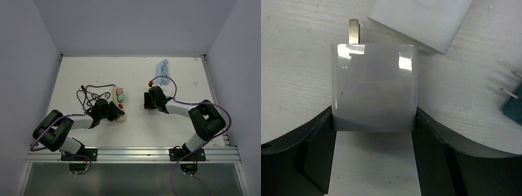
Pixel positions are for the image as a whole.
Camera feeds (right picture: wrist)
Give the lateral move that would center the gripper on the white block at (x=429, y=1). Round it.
3 cm to the right
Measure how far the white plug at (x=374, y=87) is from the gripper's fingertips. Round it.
roughly 3 cm
